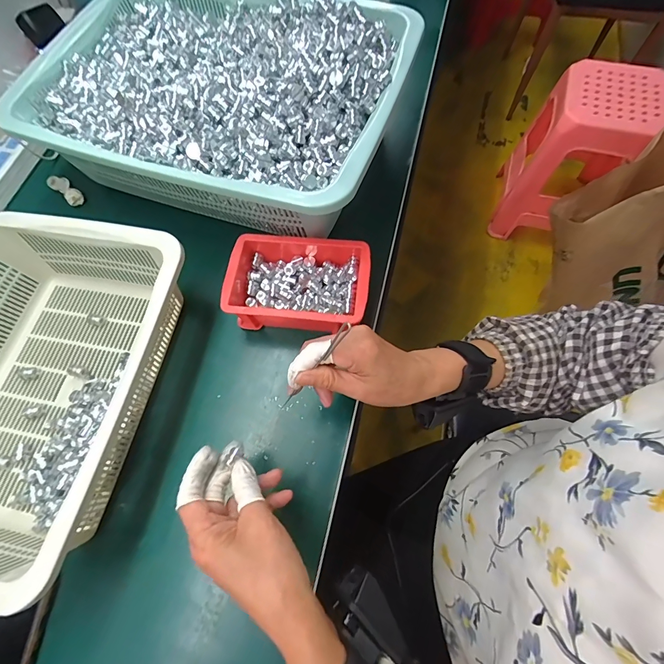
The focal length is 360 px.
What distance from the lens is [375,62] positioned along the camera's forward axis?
38.6 cm

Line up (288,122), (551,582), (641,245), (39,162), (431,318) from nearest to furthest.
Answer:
(551,582) < (288,122) < (39,162) < (641,245) < (431,318)

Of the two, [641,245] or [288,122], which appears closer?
[288,122]

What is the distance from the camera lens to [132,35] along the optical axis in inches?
19.20

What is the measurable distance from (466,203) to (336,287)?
55.71 inches

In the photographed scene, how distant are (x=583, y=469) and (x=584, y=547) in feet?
0.189

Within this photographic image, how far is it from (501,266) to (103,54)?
1312mm

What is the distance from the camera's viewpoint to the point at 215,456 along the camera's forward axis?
0.943ft

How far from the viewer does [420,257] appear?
4.309ft

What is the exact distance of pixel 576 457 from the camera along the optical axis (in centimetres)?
27.8

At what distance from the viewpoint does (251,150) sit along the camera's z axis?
384 mm

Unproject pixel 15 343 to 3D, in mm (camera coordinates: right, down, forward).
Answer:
(-375, 14, 423)

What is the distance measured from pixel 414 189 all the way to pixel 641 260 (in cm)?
84.7

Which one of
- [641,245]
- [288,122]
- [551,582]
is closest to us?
[551,582]

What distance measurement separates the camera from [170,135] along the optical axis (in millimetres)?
375

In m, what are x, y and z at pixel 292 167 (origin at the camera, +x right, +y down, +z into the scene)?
(-0.042, -0.173, 0.374)

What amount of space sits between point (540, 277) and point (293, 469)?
1299 mm

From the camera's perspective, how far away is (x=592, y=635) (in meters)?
0.207

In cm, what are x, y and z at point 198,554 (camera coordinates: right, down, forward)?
(-8.9, 14.9, 23.9)

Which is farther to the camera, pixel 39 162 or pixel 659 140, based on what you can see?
pixel 659 140

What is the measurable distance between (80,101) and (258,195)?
0.923ft

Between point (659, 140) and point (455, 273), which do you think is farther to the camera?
point (455, 273)

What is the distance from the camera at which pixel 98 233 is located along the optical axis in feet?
1.222
